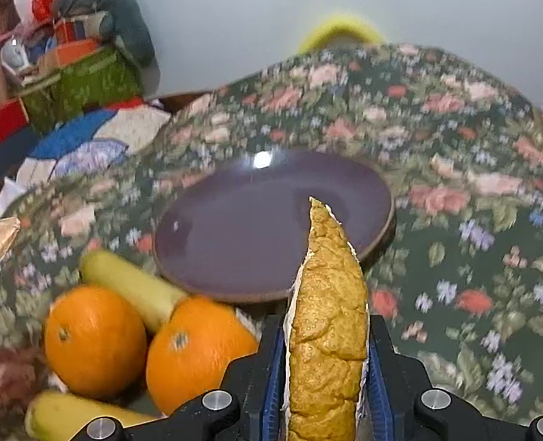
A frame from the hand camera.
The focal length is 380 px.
how about the spot at (421, 311), is it farther than 31 centimetres from the camera
A) No
B) Yes
-> A
So how far away from us is the spot at (440, 64) in this picture?
A) 57.8 centimetres
B) 175.5 centimetres
C) 305.8 centimetres
D) 100.8 centimetres
-> A
What distance is the spot at (198, 236) from the camera at?
A) 59.6 centimetres
B) 31.4 centimetres
-> B
Which is nearer to us in this shot, the spot at (67, 250) or the spot at (460, 334)?
A) the spot at (460, 334)
B) the spot at (67, 250)
-> A
distance from the spot at (469, 377) to the spot at (421, 311)?
A) 10.9 centimetres
B) 1.4 centimetres
C) 2.7 centimetres
D) 5.5 centimetres
-> D
Say whether the spot at (469, 377) sits closer to the lens than the spot at (532, 18) does.
A) No
B) Yes
-> B
